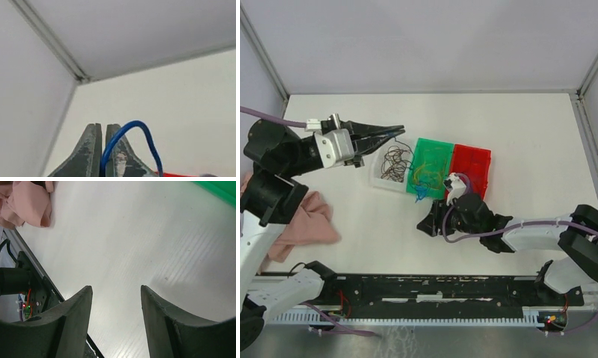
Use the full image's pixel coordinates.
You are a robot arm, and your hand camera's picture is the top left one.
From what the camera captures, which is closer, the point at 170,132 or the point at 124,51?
the point at 170,132

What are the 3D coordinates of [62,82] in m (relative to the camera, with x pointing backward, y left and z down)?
(-1.079, 0.161, -0.017)

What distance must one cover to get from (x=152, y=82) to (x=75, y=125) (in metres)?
0.226

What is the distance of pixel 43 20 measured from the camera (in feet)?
3.351

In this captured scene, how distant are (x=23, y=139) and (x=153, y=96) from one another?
332 mm

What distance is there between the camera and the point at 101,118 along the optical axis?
0.928 metres

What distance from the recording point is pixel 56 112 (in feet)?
3.389

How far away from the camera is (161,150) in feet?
2.497

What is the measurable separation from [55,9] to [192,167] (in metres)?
0.545

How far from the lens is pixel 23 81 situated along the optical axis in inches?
37.44

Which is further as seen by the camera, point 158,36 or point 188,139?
point 158,36

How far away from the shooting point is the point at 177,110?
32.10 inches

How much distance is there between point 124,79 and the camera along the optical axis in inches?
38.63

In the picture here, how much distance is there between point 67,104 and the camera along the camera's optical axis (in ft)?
3.512

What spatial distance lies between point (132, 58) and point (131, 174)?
0.967m

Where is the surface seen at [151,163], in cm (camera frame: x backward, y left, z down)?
(-75.5, -6.5, 14.9)

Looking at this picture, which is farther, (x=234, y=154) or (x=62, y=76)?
(x=62, y=76)
